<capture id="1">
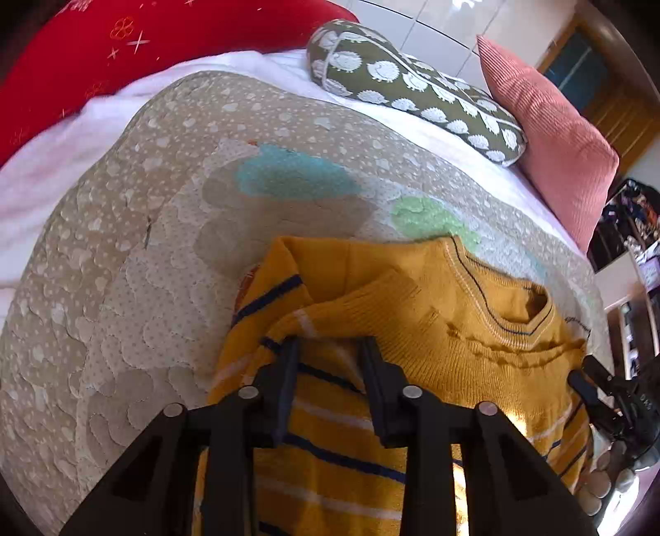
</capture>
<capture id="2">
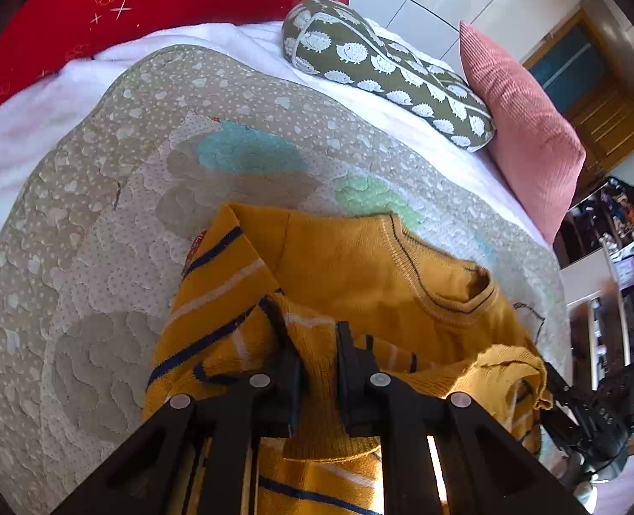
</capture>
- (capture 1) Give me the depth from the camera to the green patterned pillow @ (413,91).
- 26.4cm
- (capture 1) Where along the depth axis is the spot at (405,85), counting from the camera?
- 25.6cm
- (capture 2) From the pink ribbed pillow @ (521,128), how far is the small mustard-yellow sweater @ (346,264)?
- 37.9cm
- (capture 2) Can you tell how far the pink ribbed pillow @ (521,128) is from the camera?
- 27.7cm
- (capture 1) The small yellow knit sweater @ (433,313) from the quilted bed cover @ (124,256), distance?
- 18.9cm
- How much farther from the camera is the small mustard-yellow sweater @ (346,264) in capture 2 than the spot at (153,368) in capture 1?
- 8.0cm
